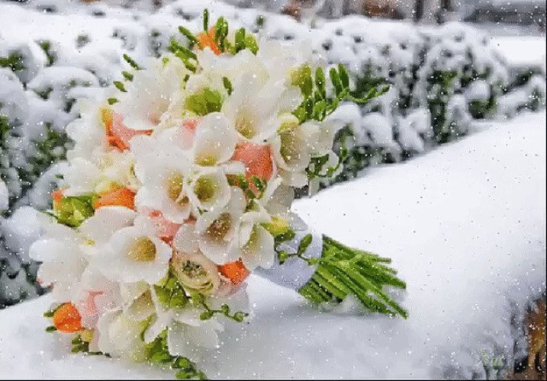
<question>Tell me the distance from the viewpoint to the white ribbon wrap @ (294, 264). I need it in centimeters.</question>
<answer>85.7 centimeters</answer>
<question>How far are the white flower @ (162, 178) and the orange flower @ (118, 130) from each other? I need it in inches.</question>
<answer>3.0 inches</answer>
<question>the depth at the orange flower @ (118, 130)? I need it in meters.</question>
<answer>0.815 meters</answer>
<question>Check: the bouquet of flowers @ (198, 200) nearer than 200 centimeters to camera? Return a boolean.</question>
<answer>true</answer>
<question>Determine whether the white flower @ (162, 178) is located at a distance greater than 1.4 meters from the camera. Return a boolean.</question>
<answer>false</answer>
